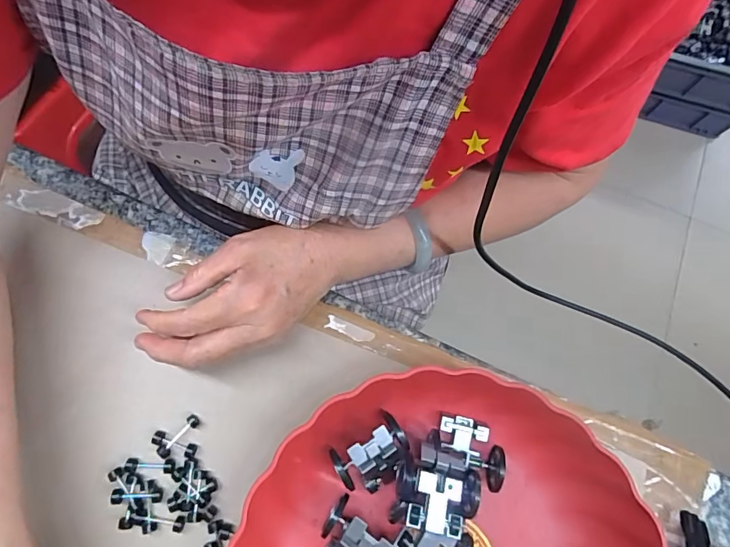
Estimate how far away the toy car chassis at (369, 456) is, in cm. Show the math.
Endpoints: (340, 479), (404, 432)
Real size ~ 5.1 cm
Size in pixels = sqrt((404 - 340)**2 + (479 - 432)**2) = 79 px
Focal length ~ 440 px
Distance = focal length * real size / size in pixels = 440 * 5.1 / 79 = 28.4 cm
